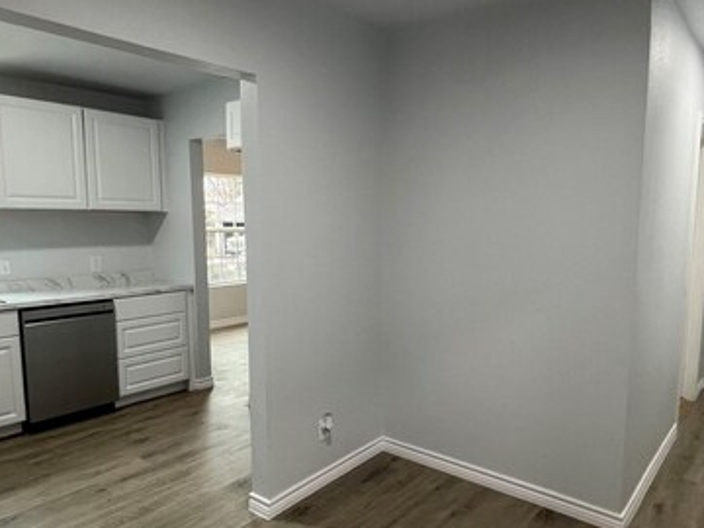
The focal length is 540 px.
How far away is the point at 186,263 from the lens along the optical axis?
4675 mm

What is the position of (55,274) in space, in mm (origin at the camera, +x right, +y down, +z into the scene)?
(-2400, 99, 4396)

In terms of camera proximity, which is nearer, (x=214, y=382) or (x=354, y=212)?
(x=354, y=212)

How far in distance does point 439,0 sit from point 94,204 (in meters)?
3.02

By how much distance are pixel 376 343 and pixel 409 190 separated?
938mm

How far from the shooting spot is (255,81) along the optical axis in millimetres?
2437

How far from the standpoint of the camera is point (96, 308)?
13.0ft

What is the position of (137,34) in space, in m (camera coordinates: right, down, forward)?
(-0.77, -0.83, 2.00)

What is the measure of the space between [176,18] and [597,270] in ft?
6.81

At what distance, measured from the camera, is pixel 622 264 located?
2385mm

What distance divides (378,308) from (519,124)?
1.30 metres

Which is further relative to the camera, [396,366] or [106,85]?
[106,85]

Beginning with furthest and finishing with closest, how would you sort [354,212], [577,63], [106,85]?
[106,85] → [354,212] → [577,63]

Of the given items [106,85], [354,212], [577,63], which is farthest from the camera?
[106,85]

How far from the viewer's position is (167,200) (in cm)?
476

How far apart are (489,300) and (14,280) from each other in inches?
141

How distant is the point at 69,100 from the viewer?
440cm

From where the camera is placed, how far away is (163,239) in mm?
4868

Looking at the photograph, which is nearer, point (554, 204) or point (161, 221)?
point (554, 204)

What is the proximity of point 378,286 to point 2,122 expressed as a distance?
2.87 m

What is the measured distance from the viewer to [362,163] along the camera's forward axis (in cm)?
306

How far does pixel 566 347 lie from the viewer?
8.47ft

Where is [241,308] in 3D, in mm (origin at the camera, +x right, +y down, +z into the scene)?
(-1531, 630, 7480)
